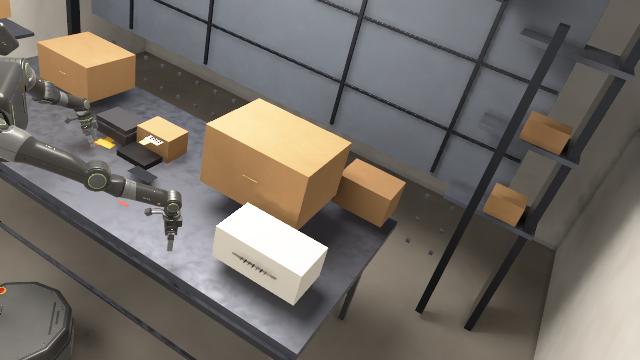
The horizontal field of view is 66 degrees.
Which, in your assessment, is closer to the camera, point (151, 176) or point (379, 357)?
point (151, 176)

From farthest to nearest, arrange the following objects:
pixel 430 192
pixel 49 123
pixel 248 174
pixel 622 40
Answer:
pixel 430 192
pixel 622 40
pixel 49 123
pixel 248 174

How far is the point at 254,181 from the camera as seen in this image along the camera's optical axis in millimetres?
2227

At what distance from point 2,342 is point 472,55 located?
9.032ft

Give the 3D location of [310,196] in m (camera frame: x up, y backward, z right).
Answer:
(-0.073, -2.208, -0.042)

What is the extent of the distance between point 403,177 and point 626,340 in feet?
9.367

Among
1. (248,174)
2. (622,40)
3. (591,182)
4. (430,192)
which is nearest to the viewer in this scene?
(248,174)

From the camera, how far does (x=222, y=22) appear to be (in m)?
3.493

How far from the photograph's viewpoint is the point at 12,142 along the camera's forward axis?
1.558m

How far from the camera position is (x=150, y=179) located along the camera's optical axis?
8.201 feet

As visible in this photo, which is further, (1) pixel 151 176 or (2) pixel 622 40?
(2) pixel 622 40

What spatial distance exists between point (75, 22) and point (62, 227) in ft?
5.342

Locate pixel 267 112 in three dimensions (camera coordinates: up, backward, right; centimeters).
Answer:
(33.3, -245.3, -25.9)

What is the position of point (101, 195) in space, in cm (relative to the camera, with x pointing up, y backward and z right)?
(-7.4, -236.7, -104.1)

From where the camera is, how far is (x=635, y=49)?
224.4cm

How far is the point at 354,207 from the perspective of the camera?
257.8 cm

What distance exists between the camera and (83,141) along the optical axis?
2.679 m

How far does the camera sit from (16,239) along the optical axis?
309.2cm

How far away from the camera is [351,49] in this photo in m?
3.084

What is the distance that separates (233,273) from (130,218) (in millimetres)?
562

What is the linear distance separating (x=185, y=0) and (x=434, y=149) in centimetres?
206.3

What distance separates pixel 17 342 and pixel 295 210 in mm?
1422
